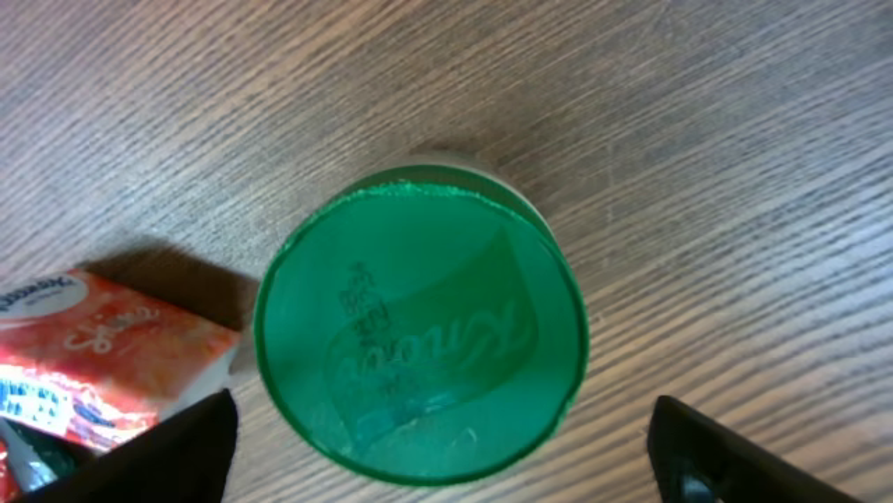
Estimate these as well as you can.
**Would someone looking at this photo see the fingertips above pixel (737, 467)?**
Yep.

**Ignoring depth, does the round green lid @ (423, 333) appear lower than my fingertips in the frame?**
Nope.

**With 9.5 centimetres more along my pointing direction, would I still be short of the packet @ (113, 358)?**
Nope.

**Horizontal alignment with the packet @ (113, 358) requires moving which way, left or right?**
Left.

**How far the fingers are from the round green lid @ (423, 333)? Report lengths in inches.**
0.8 inches.

